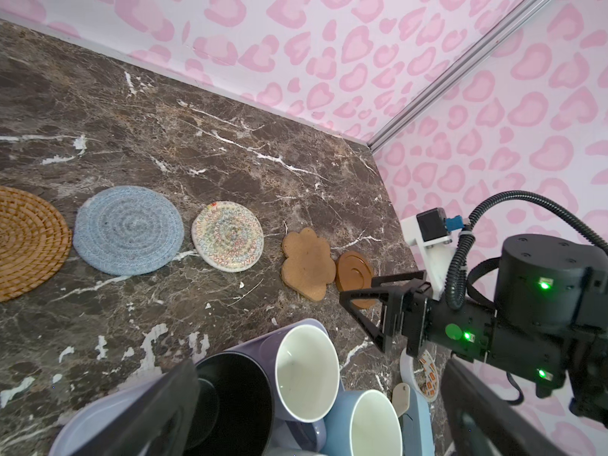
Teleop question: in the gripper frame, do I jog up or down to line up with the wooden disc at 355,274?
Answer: down
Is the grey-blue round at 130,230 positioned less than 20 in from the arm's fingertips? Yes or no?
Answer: Yes
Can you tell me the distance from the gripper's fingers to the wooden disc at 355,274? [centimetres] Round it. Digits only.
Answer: 43
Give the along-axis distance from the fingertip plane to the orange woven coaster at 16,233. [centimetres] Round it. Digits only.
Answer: 15
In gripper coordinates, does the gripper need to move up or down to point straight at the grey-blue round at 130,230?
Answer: down
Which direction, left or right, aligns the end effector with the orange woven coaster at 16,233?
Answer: left
